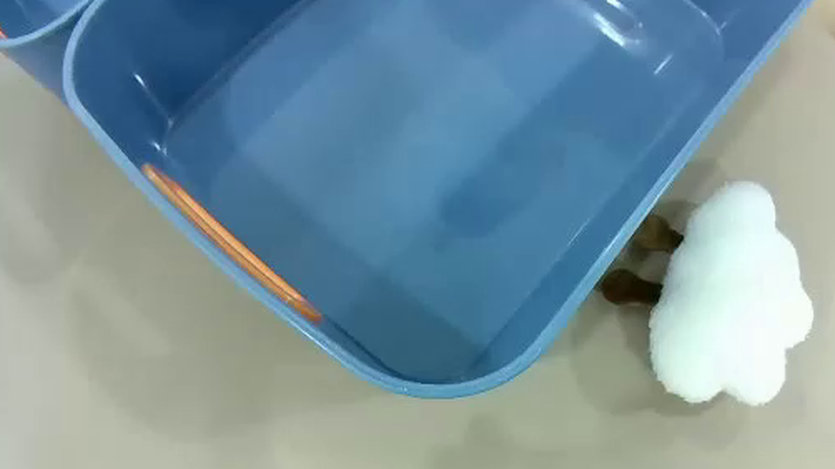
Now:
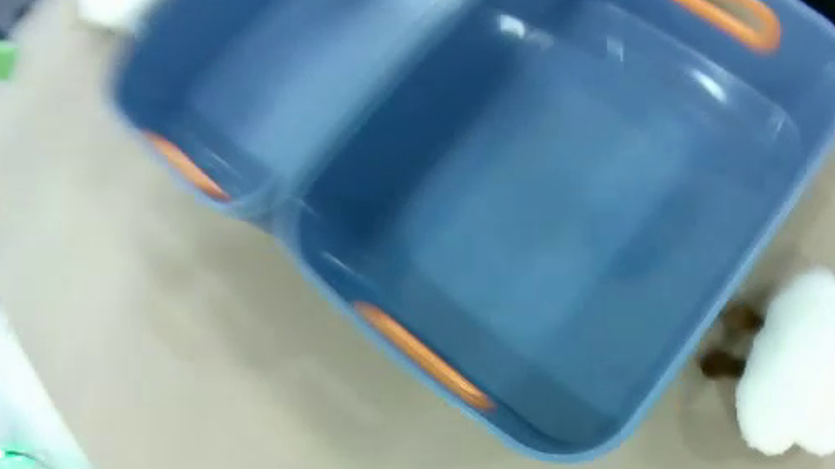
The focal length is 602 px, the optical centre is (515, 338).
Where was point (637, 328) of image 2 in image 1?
[523, 238]
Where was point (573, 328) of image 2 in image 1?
[439, 234]
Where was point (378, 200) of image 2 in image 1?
[202, 62]
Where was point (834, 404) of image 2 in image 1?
[771, 343]
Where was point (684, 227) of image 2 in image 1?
[584, 122]
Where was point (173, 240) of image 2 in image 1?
out of view
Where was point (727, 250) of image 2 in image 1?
[636, 154]
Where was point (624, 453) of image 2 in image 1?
[502, 399]
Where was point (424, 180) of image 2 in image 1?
[264, 47]
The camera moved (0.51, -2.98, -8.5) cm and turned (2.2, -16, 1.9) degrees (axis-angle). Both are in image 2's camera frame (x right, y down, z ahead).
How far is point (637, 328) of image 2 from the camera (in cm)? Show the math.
Same point in image 1: (523, 238)
Lens distortion: small
Without the rotation = (523, 238) rotated by (-2.2, 16, -1.9) degrees = (693, 255)
Parallax in y = 255 − 328 = -73 px
Pixels from centre = 255 − 338 = -83 px
Depth = (focal length × move down − pixels from centre × move ahead) / parallax = (602 × (-2.98) − (-83) × (-8.5)) / (-73) = (-1793.96 − 705.5) / (-73) = -2499.46 / (-73) = 34.2 cm
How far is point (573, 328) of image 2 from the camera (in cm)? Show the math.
Same point in image 1: (439, 234)
Lens distortion: small
Without the rotation = (439, 234) rotated by (-2.2, 16, -1.9) degrees = (605, 257)
Parallax in y = 257 − 328 = -71 px
Pixels from centre = 257 − 338 = -81 px
Depth = (focal length × move down − pixels from centre × move ahead) / parallax = (602 × (-2.98) − (-81) × (-8.5)) / (-71) = (-1793.96 − 688.5) / (-71) = -2482.46 / (-71) = 35.0 cm
